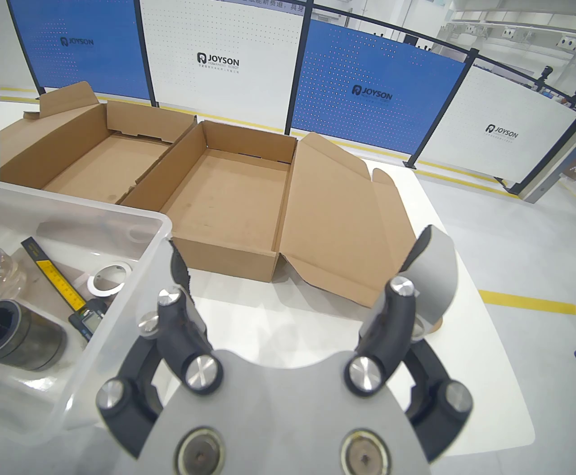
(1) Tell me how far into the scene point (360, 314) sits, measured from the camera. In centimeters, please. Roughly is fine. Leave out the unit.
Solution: 29
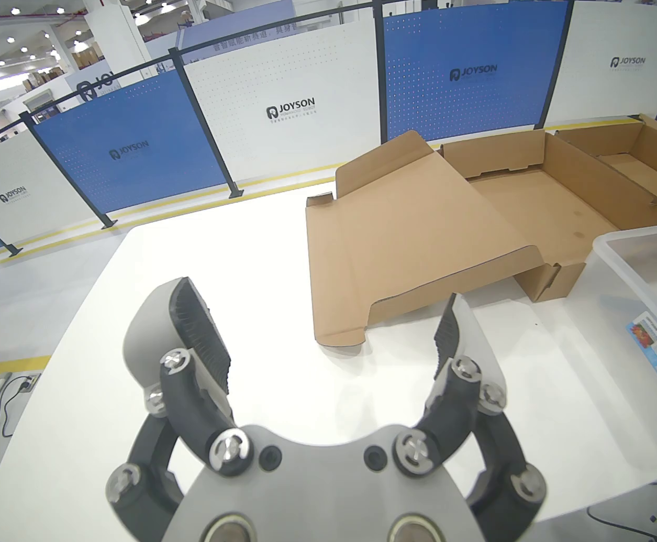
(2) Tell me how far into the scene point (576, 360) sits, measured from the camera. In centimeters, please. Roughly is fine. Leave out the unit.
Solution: 25
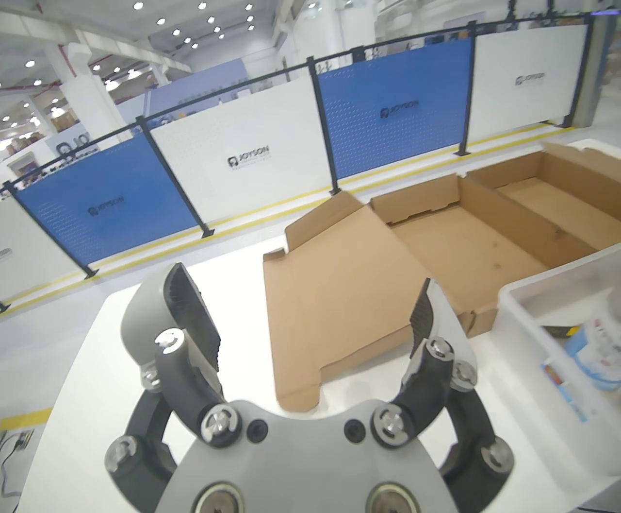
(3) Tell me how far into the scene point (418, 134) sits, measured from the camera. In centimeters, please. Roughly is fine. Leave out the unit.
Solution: 229
